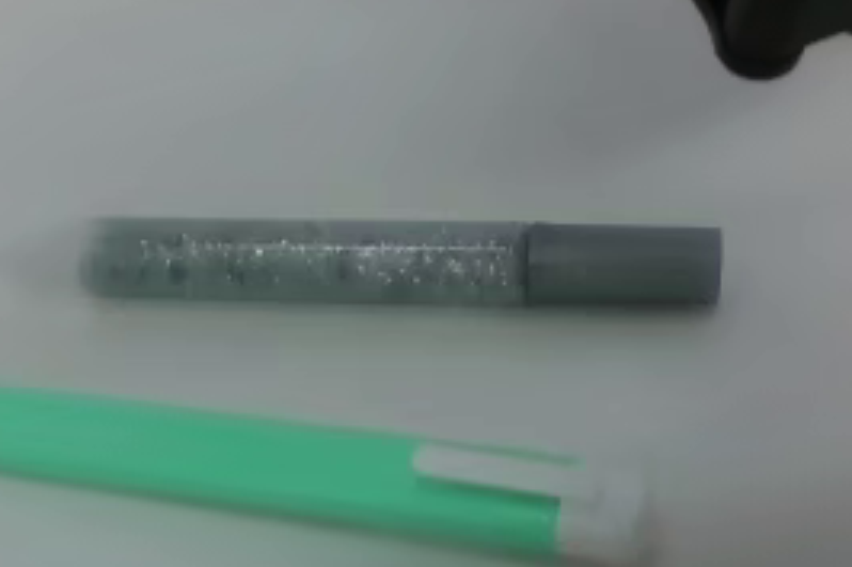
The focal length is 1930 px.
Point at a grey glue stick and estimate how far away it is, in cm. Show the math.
Pixel: (408, 261)
Edge pixels: (81, 261), (722, 268)
Apparent size = sqrt((722 - 81)**2 + (268 - 261)**2) = 641 px
Actual size ~ 11.4 cm
Depth = focal length * actual size / apparent size = 1930 * 11.4 / 641 = 34.3 cm
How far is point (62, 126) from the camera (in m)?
0.396
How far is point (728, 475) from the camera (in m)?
0.311
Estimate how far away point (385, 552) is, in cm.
31.1
